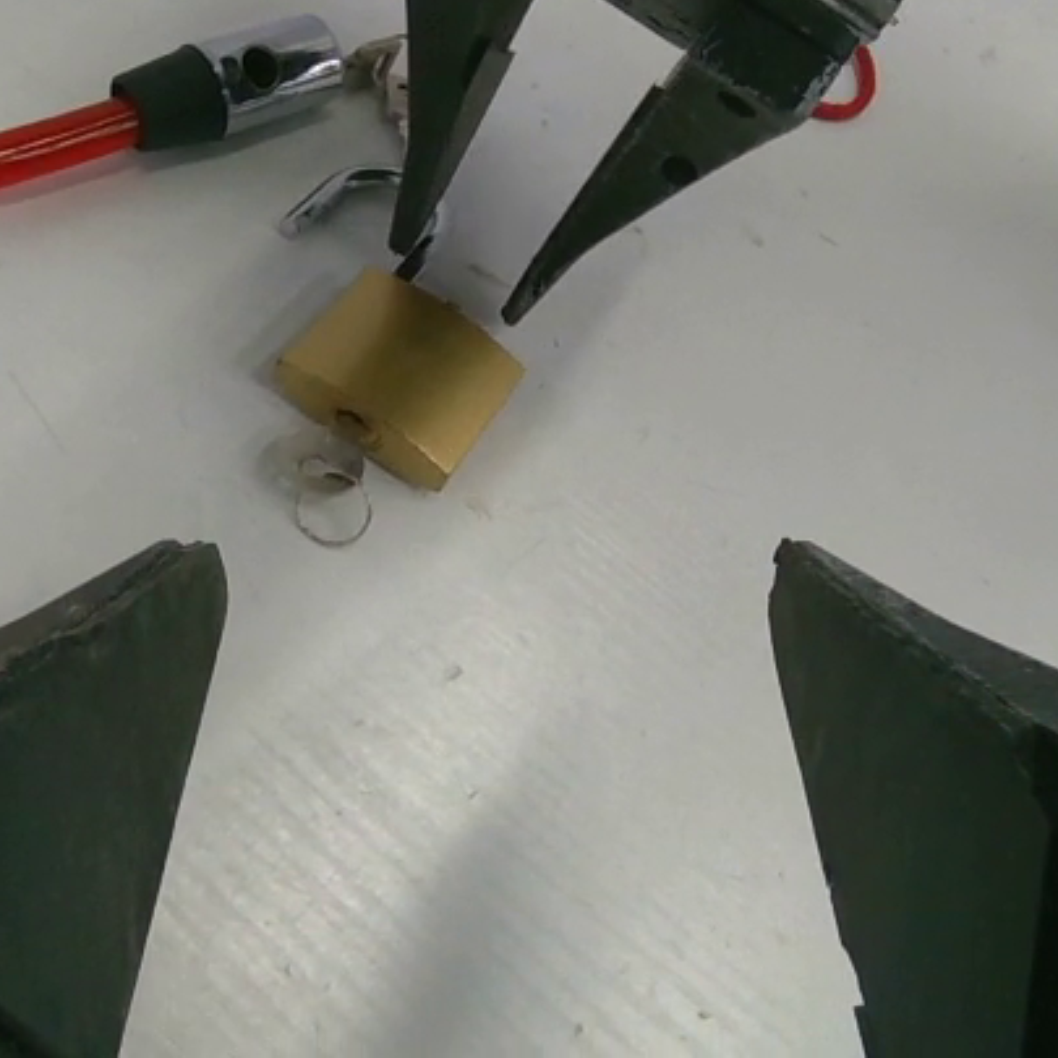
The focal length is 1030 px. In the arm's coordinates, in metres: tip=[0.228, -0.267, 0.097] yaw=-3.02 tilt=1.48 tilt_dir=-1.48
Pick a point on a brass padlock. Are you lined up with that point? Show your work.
Brass padlock: pixel (393, 367)
Where the gripper would land if lowered vertically: (374, 731)
Gap right in the picture ≈ -0.005 m
Gap up in the picture ≈ 0.079 m
Picture right, in the arm's axes = (cos(yaw), sin(yaw)) = (cos(-3.02), sin(-3.02)) = (-0.993, -0.121)
Picture up, in the arm's axes = (-sin(yaw), cos(yaw)) = (0.121, -0.993)
Move = gap right × picture right + gap up × picture up = -0.005 × (-0.993, -0.121) + 0.079 × (0.121, -0.993) = (0.015, -0.078) m
Goal = tip + move = (0.228, -0.267) + (0.015, -0.078) = (0.243, -0.345) m
Distance to move = √(0.015² + (-0.078)²) = 0.079 m
Lined up (within 0.02 m)? 0.079 ≥ 0.02, so no
